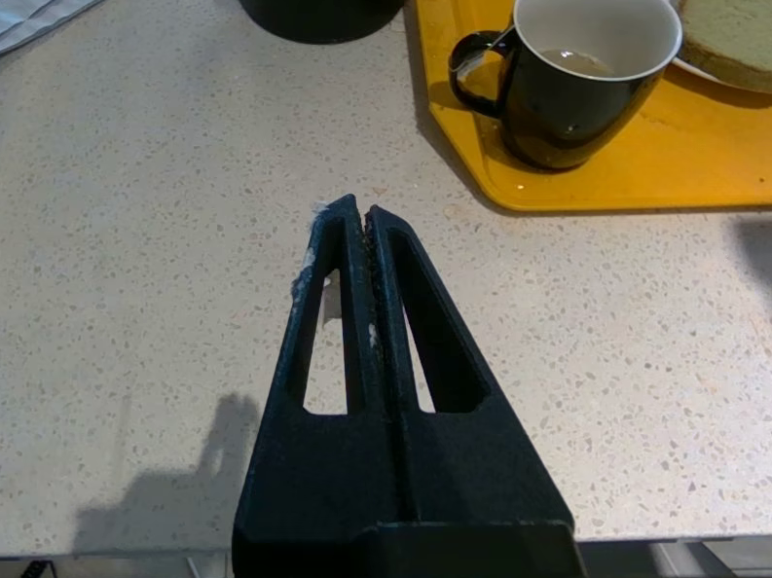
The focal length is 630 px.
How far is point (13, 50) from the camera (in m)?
0.477
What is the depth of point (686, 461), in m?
0.319
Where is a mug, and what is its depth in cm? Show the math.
Position in the image: (590, 41)
Endpoints: (514, 2), (630, 118)
Apparent span = √((630 - 514)² + (118 - 2)²) = 164 px
Physical span ≈ 9.3 cm
Distance = focal length · physical span / apparent span = 630 · 9.3 / 164 = 35.7 cm
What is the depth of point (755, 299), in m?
0.361
